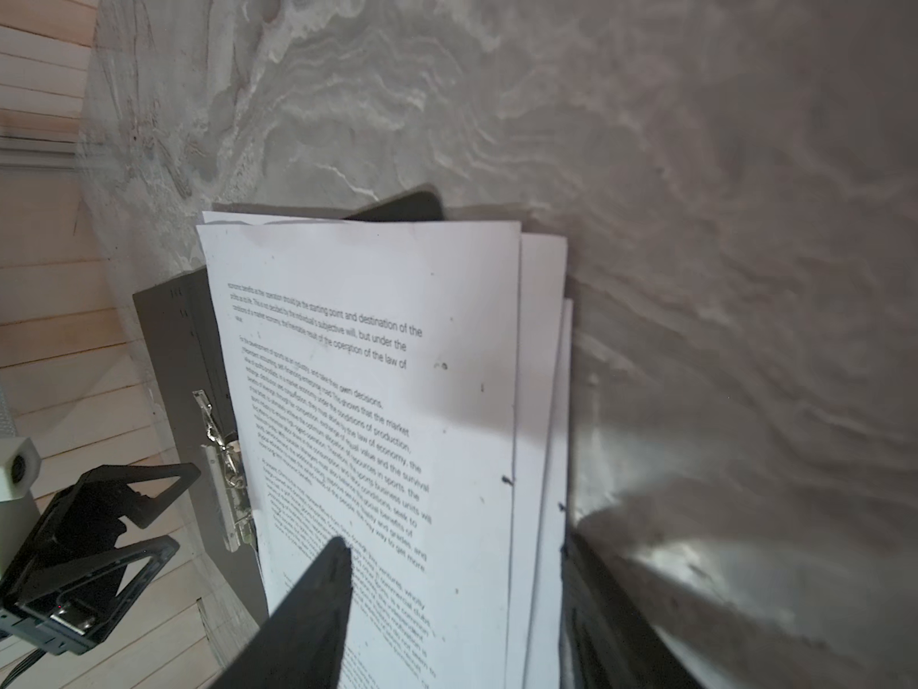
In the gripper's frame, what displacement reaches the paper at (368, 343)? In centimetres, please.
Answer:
left 2.8 centimetres, up 2.6 centimetres, forward 5.7 centimetres
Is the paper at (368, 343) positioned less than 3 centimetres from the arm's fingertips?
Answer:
no
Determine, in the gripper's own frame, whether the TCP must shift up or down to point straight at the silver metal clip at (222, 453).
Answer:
down
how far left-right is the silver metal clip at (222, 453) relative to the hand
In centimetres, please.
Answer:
left 14.7 centimetres
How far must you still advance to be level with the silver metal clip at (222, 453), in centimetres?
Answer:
13.1 centimetres
